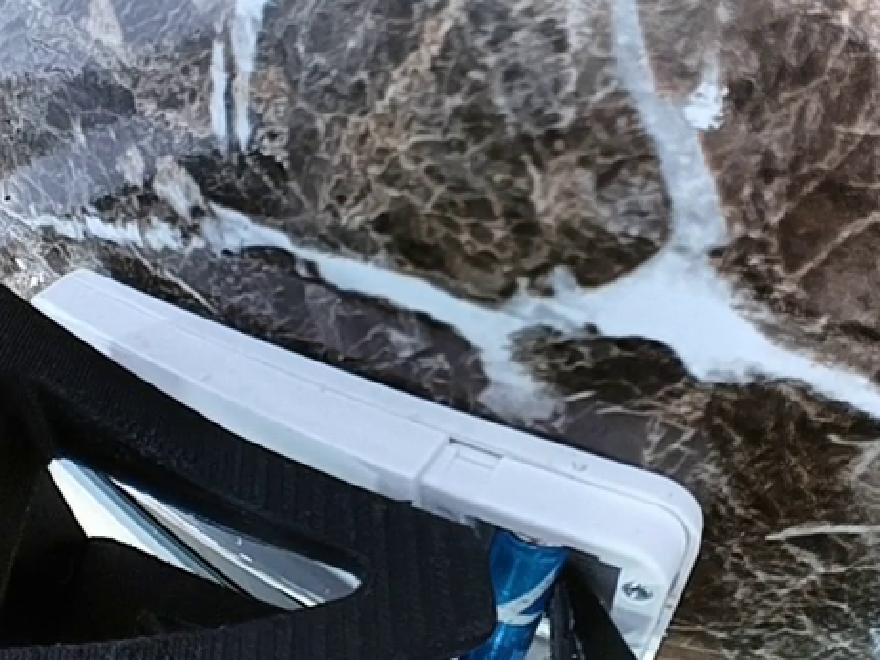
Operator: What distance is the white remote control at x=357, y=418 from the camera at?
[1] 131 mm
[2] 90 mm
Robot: 2
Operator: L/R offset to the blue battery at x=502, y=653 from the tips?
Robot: Right by 4 mm
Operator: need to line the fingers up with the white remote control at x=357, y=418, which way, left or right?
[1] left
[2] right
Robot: 1
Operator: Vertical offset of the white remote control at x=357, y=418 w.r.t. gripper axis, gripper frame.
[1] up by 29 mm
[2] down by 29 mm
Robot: 1
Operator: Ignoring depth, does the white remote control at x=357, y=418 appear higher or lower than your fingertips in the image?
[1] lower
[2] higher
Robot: 2
